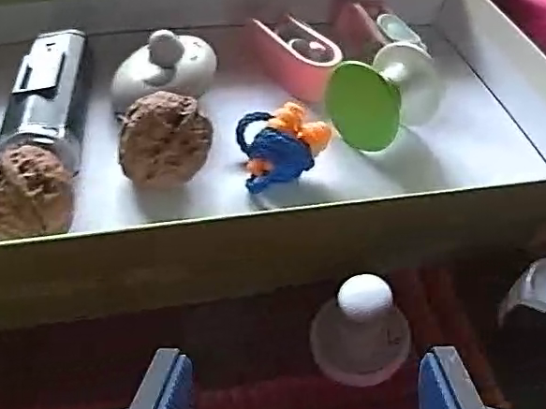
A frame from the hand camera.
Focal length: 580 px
> Find a grey knobbed lid and give the pixel.
column 166, row 62
> Locate a green-ended spool and estimate the distance from the camera (cm).
column 380, row 101, 19.2 centimetres
> Locate a shallow green-walled tray with one point.
column 138, row 271
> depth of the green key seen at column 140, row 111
I don't see a green key.
